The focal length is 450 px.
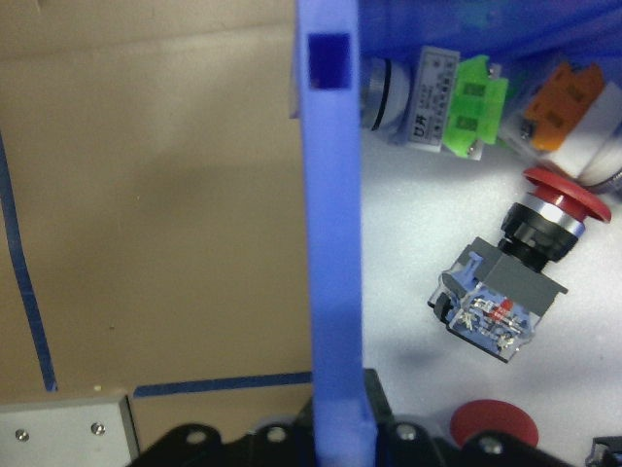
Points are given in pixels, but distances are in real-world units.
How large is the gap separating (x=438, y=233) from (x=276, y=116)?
139 millimetres

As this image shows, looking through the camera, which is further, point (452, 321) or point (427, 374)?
point (427, 374)

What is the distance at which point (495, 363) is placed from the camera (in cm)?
33.6

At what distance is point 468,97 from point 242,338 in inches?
8.89

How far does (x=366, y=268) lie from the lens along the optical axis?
0.324 meters

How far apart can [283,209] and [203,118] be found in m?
0.082

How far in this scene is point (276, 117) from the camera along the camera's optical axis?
0.304m

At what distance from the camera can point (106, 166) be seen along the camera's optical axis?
0.312m

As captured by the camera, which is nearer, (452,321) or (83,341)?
(452,321)

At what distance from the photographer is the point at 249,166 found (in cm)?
31.1

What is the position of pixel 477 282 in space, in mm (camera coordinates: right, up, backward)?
(98, -30, -270)

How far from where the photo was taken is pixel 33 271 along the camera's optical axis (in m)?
0.328

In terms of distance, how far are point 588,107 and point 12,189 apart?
37.3 centimetres

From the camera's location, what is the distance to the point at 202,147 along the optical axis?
30.9 cm

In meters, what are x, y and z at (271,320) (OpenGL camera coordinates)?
(-0.032, -0.065, -0.333)

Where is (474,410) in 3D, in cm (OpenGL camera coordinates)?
(12.1, -13.5, -34.1)

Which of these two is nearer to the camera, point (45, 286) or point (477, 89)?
point (477, 89)

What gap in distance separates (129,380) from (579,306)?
34.0 cm

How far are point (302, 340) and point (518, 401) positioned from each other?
17.1 cm

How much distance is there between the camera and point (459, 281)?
28.6 centimetres

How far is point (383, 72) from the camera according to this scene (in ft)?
0.821
